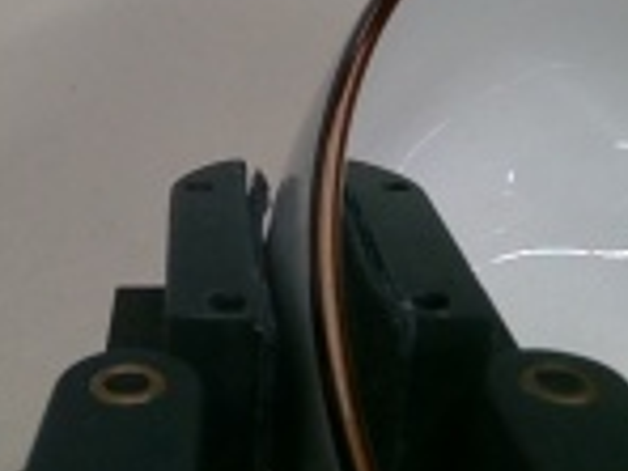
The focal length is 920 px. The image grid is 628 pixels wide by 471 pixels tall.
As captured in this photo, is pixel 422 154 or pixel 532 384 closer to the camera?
pixel 532 384

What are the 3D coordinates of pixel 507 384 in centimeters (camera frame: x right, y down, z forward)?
(1.4, 1.1, 7.2)

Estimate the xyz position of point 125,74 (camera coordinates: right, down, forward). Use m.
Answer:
(-0.031, -0.026, 0.148)

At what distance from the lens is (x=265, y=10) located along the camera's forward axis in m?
0.162

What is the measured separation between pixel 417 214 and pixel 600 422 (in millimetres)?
27

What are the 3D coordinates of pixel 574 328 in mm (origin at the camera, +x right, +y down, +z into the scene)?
(39, 14, 148)

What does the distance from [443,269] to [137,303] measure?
28mm

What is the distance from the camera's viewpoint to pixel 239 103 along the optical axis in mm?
153

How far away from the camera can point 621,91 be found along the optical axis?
0.431 ft

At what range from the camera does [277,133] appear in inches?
6.04

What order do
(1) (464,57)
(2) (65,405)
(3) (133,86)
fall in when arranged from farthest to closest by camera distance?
1. (3) (133,86)
2. (1) (464,57)
3. (2) (65,405)

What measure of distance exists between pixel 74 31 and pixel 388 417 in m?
0.097

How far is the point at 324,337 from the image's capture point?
0.076 m

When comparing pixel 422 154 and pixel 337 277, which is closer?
pixel 337 277

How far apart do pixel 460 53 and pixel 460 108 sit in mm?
13

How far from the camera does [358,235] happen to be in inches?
3.36

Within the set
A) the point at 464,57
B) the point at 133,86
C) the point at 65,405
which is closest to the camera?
the point at 65,405

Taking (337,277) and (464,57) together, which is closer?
(337,277)

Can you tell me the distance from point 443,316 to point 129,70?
3.58 inches

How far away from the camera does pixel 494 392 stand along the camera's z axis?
0.071 metres

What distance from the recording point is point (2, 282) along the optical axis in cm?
12.8

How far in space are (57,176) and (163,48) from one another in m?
0.030

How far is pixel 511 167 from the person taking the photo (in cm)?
13.9
